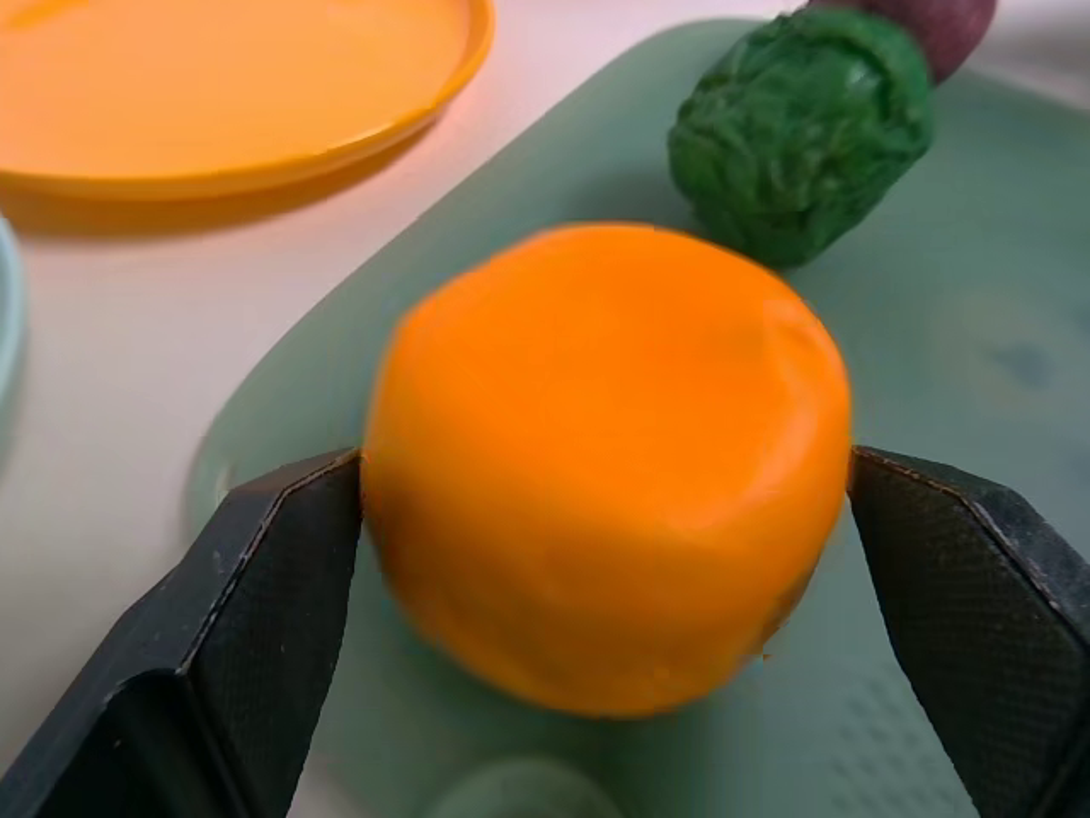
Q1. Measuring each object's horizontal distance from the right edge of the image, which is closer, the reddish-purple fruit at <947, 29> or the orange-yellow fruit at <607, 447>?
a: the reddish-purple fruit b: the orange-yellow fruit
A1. a

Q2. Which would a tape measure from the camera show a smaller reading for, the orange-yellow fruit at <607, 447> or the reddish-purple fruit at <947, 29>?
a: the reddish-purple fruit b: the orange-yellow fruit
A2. b

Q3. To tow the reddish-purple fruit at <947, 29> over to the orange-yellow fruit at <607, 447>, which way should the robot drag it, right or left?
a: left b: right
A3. a

